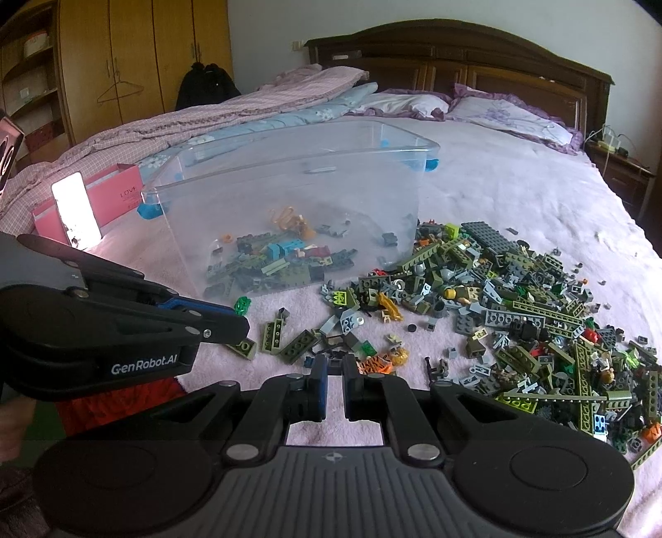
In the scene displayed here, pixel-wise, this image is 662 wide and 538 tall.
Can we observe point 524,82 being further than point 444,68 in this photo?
No

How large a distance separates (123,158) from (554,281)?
102.0 centimetres

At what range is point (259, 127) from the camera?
1074 mm

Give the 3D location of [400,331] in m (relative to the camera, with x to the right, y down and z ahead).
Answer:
(0.061, 0.039, 0.278)

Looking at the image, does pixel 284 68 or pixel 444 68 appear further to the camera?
pixel 284 68

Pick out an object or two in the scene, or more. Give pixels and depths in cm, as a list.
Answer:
- pink box (120, 195): 55.2 cm

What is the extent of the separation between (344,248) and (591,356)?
0.915ft

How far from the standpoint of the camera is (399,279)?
0.32 m

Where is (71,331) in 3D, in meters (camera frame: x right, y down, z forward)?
(-0.079, 0.013, 0.067)

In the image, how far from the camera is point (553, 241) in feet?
1.34

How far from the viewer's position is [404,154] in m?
0.25

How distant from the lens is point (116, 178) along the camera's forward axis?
525mm

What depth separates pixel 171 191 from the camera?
0.22m

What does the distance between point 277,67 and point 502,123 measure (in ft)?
6.22

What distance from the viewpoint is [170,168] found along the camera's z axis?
0.29 m

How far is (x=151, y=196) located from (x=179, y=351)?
181mm

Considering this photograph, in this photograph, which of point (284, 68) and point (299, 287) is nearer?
point (299, 287)

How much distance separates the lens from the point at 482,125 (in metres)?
1.27
